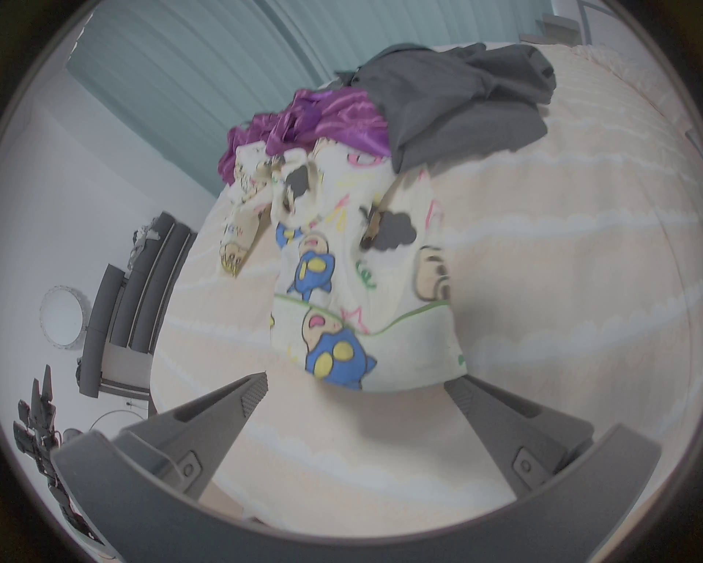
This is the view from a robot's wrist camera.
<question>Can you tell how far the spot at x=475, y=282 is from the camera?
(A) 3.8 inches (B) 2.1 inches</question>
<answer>(A)</answer>
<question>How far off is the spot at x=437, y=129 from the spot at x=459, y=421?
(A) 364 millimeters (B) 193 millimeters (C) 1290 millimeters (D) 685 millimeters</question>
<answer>(B)</answer>
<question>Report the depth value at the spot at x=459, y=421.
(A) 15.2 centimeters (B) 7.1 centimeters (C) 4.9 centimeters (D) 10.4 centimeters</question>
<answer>(B)</answer>
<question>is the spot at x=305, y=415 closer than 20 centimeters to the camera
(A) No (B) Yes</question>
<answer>(B)</answer>
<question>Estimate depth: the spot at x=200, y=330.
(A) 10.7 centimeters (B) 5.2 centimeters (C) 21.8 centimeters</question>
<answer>(C)</answer>
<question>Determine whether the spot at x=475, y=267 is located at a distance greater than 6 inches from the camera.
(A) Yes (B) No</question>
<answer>(B)</answer>
